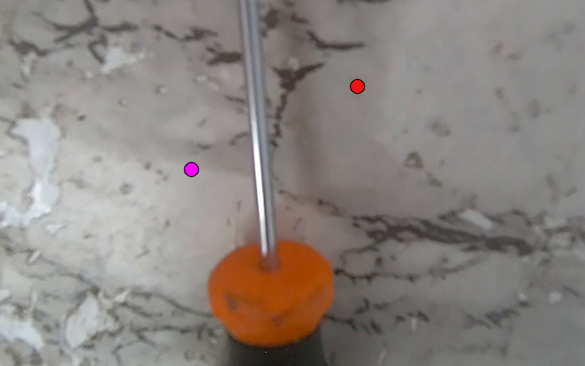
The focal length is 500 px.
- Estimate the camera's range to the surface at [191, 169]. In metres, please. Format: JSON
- {"estimate_m": 0.082}
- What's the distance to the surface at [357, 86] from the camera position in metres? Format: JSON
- {"estimate_m": 0.077}
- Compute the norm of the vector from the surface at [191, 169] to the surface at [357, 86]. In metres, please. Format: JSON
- {"estimate_m": 0.030}
